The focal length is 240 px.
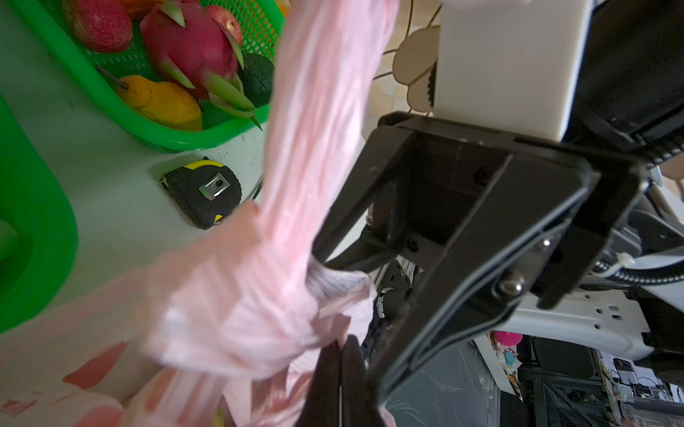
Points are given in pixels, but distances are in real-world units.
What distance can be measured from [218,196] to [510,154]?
0.286 metres

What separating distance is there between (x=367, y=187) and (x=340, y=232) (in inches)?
0.78

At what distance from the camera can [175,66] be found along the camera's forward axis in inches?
9.48

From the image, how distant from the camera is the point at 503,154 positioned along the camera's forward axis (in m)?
0.084

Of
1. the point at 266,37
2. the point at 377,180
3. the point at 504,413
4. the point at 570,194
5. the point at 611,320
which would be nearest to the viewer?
the point at 570,194

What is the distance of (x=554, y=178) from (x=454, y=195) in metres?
0.038

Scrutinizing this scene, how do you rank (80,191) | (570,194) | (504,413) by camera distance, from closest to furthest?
(570,194)
(80,191)
(504,413)

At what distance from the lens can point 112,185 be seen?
0.245 meters

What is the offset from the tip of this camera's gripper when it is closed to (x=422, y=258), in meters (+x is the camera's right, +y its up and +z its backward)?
(0.045, 0.028, -0.035)

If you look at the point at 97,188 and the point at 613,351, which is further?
the point at 613,351

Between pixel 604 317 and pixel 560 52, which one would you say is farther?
pixel 604 317

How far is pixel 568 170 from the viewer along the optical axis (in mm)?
70

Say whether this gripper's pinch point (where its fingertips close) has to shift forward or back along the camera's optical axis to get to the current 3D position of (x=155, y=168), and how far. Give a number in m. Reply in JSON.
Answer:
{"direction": "forward", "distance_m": 0.180}

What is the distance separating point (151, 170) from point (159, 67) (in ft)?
0.340

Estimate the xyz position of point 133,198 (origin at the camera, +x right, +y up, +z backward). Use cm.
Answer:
(-22.2, 1.5, -25.4)

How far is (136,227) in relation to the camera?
0.249 m

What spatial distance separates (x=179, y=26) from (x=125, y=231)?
20.2 cm

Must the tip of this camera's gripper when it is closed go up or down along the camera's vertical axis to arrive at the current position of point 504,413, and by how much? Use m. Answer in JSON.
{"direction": "down", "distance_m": 0.487}

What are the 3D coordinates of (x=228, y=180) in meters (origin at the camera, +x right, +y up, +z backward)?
(-0.140, 0.038, -0.295)

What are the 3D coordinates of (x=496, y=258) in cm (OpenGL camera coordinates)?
(4.1, -1.1, -6.3)

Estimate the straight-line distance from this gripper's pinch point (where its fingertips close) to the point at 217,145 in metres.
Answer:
0.219

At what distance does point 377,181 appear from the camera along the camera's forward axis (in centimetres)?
9.3

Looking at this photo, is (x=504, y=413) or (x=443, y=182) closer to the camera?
(x=443, y=182)

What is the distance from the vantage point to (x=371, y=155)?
0.101 m

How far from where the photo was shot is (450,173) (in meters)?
0.102

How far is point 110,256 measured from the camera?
0.230 m
